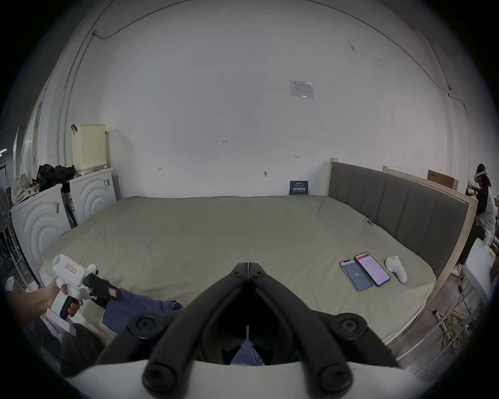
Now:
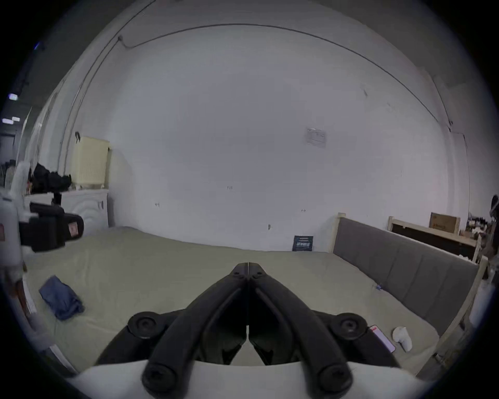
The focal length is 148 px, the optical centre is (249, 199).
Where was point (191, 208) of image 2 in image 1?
[191, 165]
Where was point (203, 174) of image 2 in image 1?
[199, 133]
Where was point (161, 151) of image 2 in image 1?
[156, 120]
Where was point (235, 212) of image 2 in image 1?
[232, 163]
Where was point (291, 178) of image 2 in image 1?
[281, 128]
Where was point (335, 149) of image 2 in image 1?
[322, 99]
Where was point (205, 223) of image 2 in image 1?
[206, 177]
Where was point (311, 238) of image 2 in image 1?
[306, 182]
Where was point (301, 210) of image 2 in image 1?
[293, 156]
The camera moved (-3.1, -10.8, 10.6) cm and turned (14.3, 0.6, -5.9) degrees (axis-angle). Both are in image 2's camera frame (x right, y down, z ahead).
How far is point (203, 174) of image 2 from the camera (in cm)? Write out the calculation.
Match in image 1: (199, 133)
Lens distortion: too large to triangulate
Depth by eye: about 111.6 cm
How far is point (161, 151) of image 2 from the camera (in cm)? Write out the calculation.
Match in image 1: (156, 120)
Lens distortion: too large to triangulate
Depth by eye: about 109.1 cm
